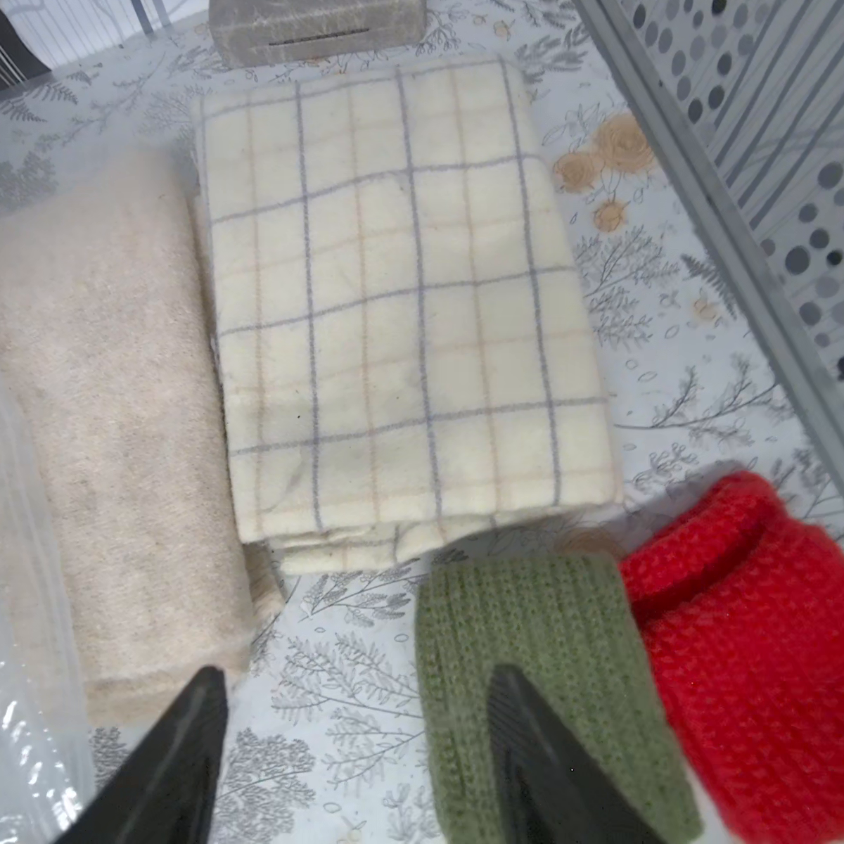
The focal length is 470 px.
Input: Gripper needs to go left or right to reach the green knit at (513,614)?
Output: Easy: right.
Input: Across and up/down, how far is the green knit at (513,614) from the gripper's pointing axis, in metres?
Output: Go 0.071 metres right and 0.084 metres down.
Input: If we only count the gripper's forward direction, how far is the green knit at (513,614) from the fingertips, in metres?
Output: About 0.097 metres along the axis.
